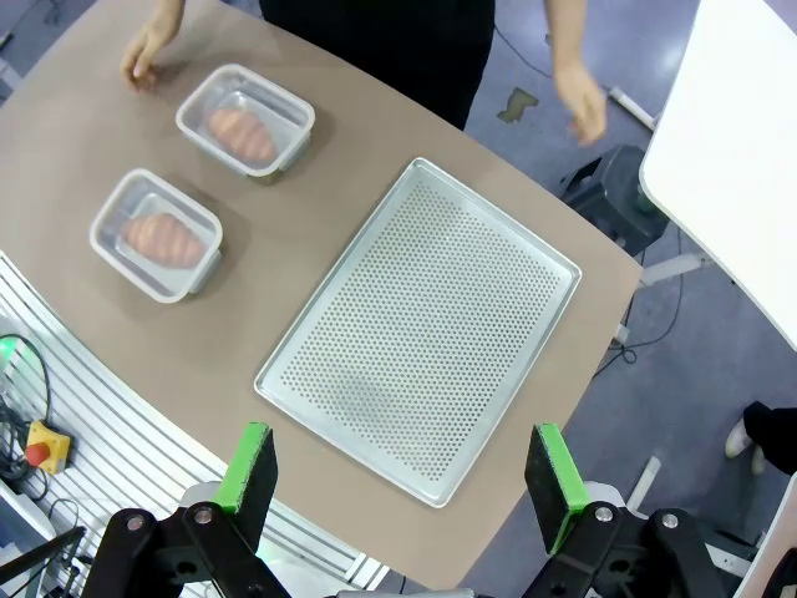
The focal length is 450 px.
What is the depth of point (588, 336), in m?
0.639
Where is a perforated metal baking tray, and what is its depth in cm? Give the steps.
Position in the image: (402, 364)
Edges: (344, 450), (504, 213)
Apparent span = √((504 - 344)² + (450 - 213)²) = 286 px
Actual span ≈ 40.6 cm
Distance = focal length × actual span / apparent span = 450 × 40.6 / 286 = 63.9 cm
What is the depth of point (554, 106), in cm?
171.6
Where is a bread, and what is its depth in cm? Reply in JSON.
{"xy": [158, 237], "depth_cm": 54.8}
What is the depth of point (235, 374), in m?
0.579
